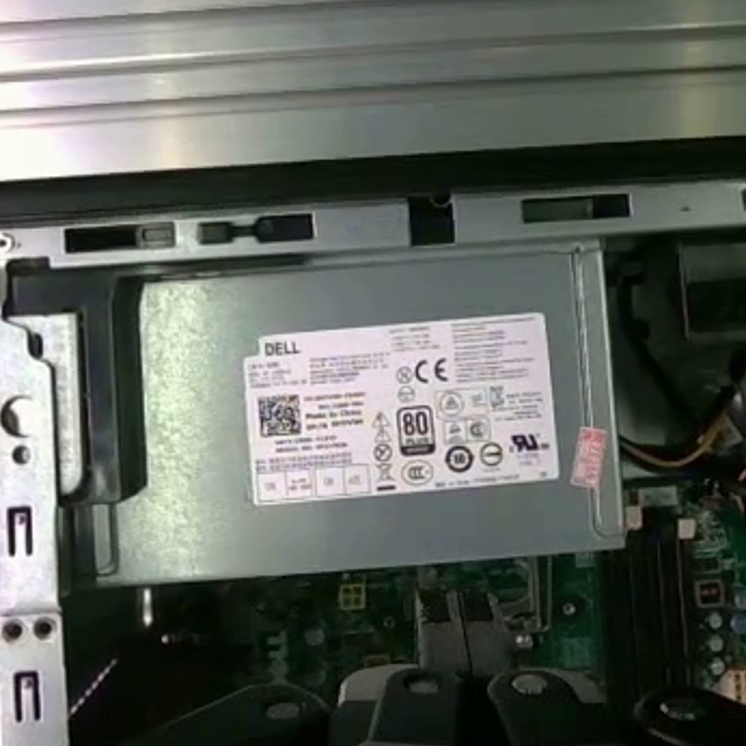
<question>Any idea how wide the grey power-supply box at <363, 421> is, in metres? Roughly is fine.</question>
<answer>0.08 metres</answer>
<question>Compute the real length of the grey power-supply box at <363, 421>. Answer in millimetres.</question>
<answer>close to 118 millimetres</answer>
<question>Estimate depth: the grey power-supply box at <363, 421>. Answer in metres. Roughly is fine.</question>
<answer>0.21 metres, roughly.</answer>
